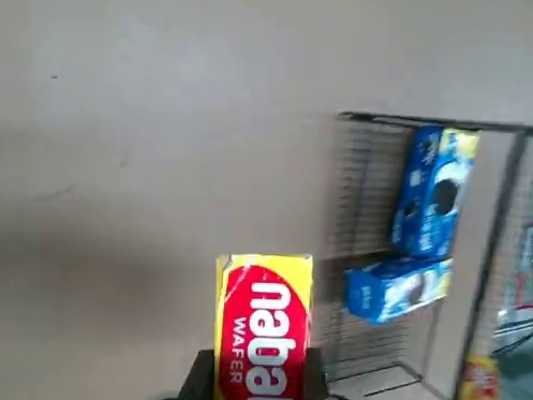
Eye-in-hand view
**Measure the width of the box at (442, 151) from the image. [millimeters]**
I'd estimate 81mm.

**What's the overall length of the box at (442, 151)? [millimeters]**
173mm, roughly.

